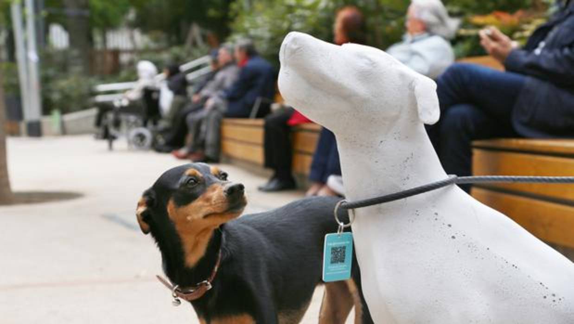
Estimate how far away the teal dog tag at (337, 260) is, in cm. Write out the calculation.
Endpoints: (339, 232), (336, 281)
Real span ≈ 15.0 cm
Span in pixels = sqrt((339 - 336)^2 + (281 - 232)^2) = 49 px
Focal length ≈ 760 px
Distance = focal length * real span / span in pixels = 760 * 15.0 / 49 = 232.7 cm
